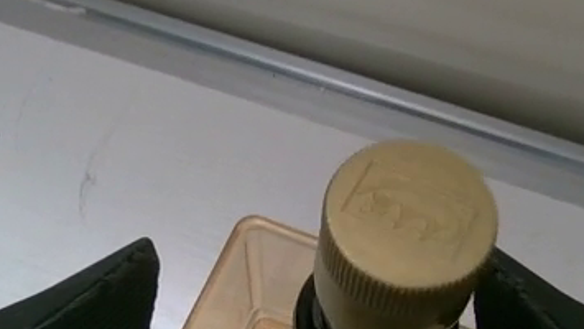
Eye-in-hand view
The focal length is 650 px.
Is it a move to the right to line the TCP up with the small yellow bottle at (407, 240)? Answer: Yes.
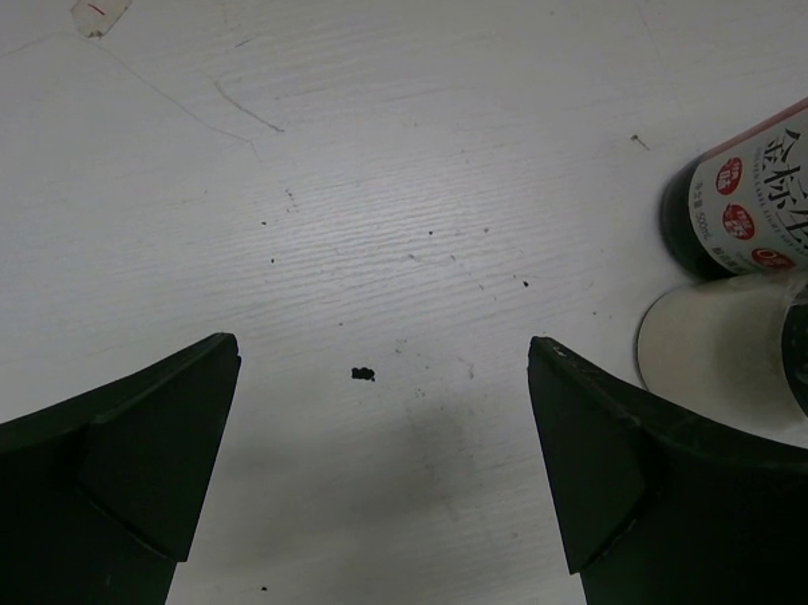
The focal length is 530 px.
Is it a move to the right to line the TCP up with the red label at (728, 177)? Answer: Yes.
